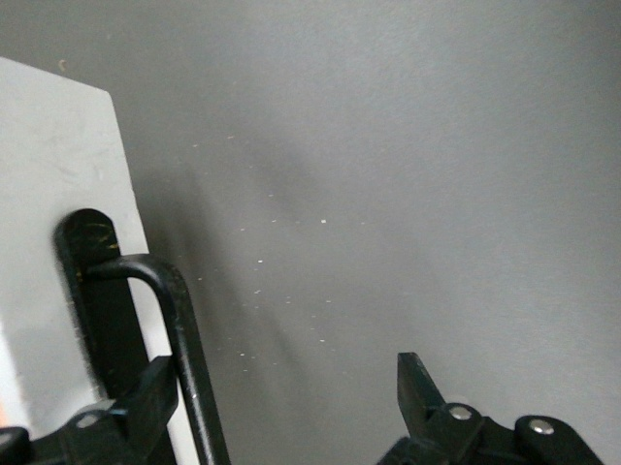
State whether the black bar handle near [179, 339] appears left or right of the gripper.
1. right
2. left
2
